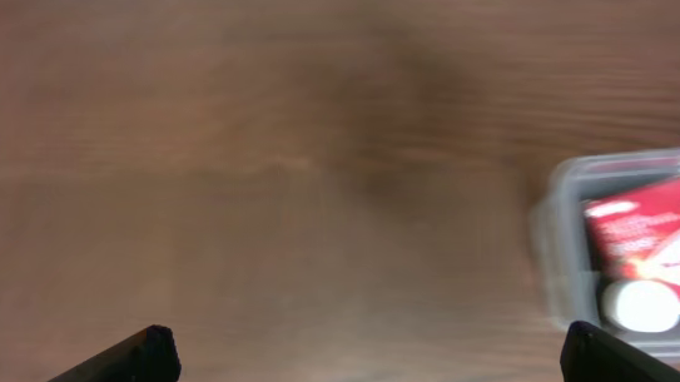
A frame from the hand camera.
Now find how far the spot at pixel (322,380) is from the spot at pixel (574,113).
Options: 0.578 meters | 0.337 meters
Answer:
0.337 meters
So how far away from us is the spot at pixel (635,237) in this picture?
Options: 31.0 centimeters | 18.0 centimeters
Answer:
31.0 centimeters
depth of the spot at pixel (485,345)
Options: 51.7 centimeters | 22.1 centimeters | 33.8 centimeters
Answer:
33.8 centimeters
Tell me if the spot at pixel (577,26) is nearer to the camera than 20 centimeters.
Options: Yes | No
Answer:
No
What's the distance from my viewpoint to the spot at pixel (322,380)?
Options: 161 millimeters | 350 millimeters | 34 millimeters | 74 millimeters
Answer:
350 millimeters
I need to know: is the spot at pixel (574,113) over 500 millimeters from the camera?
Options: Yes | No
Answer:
No
